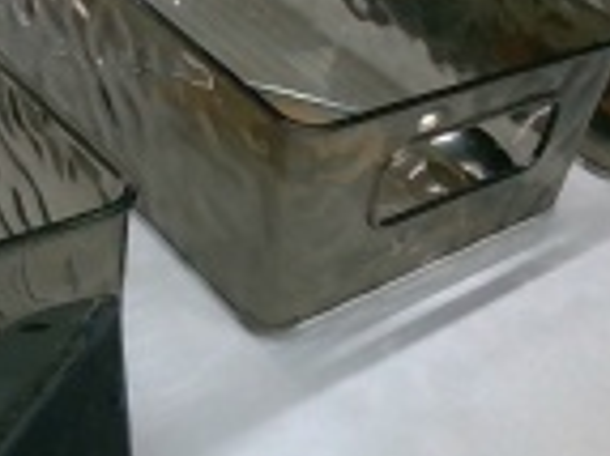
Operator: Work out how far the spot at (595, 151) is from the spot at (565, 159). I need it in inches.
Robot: 2.3
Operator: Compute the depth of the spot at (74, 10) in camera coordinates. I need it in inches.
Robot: 12.1
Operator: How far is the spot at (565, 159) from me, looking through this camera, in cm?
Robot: 33.7
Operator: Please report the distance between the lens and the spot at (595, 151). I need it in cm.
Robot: 38.7
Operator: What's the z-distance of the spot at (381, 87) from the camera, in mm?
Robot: 411
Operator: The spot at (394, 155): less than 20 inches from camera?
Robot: Yes
